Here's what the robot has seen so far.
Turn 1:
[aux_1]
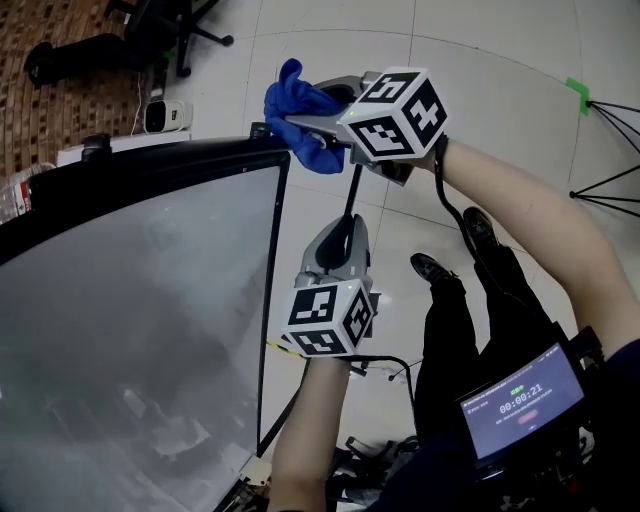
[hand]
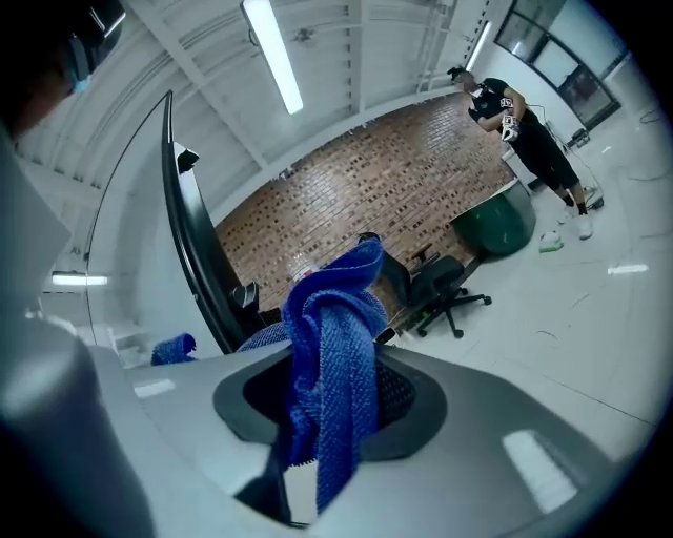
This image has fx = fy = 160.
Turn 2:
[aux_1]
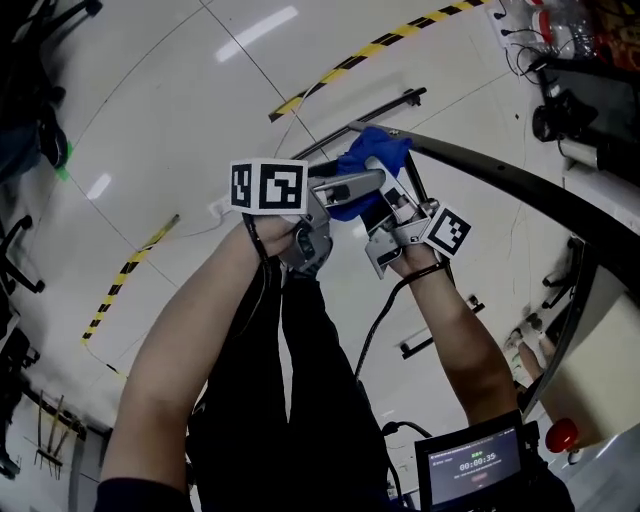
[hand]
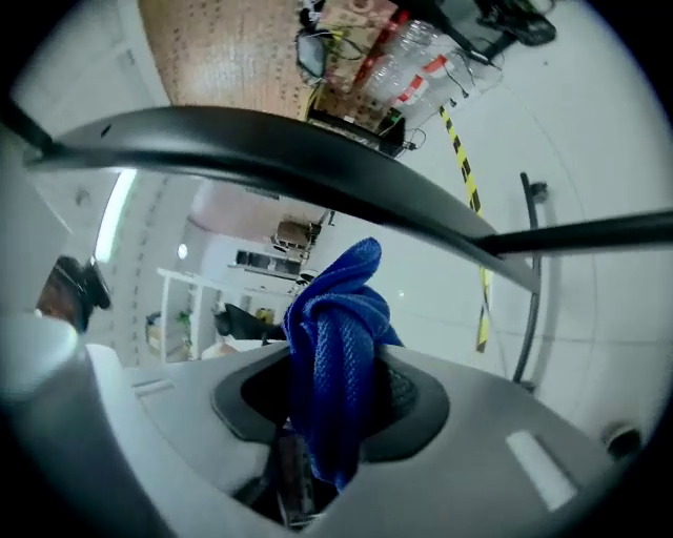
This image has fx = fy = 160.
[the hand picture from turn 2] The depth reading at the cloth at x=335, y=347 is 7 cm.
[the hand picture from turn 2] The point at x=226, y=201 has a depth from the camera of 312 cm.
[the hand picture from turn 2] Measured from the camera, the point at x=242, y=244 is 548 cm away.
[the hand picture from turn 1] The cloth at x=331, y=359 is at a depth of 7 cm.
